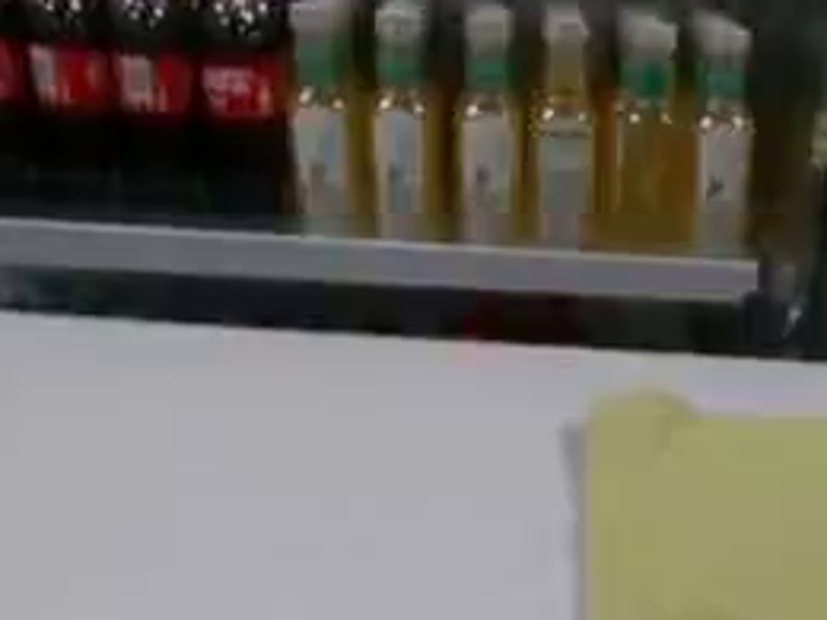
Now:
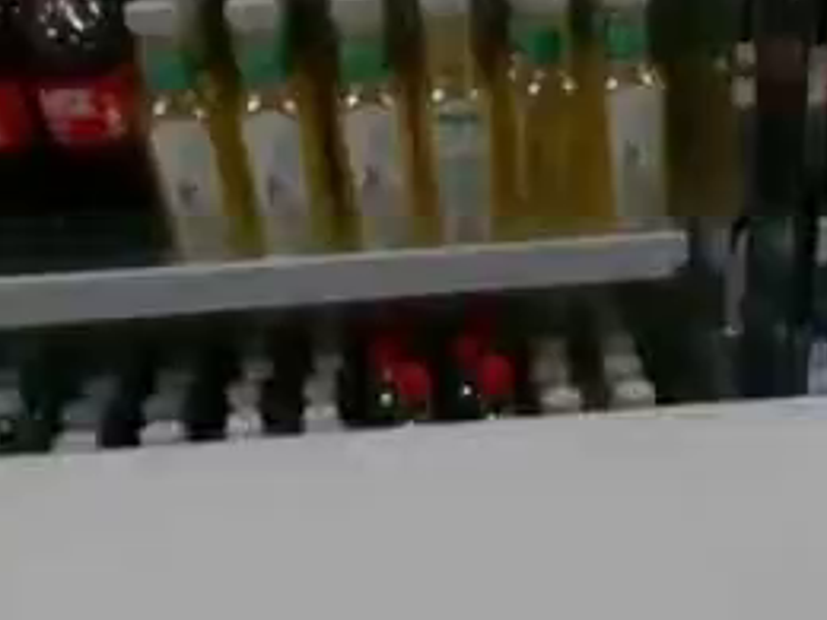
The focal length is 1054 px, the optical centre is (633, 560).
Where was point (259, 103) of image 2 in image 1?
[391, 102]
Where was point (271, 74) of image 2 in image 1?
[408, 80]
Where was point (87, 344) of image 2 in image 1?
[212, 299]
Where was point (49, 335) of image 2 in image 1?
[180, 284]
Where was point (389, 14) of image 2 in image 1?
[516, 38]
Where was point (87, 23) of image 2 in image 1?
[255, 16]
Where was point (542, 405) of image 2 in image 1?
hidden
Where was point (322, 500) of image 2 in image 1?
[408, 382]
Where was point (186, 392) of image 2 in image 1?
hidden
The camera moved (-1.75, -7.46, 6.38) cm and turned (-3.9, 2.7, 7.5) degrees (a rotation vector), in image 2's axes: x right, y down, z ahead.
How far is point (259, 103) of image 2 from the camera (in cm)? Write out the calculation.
Match in image 1: (391, 102)
Lens distortion: small
Without the rotation = (391, 102) rotated by (3.9, -2.7, -7.5) degrees = (264, 48)
Parallax in y = 48 - 103 = -55 px
Pixels from centre = 48 - 560 = -512 px
Depth = (focal length · move down - pixels from centre · move ahead) / parallax = (1054 · (-7.46) - (-512) · 6.38) / (-55) = (-7862.84 - (-3266.56)) / (-55) = -4596.28 / (-55) = 83.6 cm
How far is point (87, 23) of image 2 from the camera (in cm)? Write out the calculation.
Match in image 1: (255, 16)
Lens distortion: small
Without the rotation = (255, 16) rotated by (3.9, -2.7, -7.5) degrees = (105, -29)
Parallax in y = -29 - 23 = -52 px
Pixels from centre = -29 - 560 = -589 px
Depth = (focal length · move down - pixels from centre · move ahead) / parallax = (1054 · (-7.46) - (-589) · 6.38) / (-52) = (-7862.84 - (-3757.82)) / (-52) = -4105.02 / (-52) = 78.9 cm
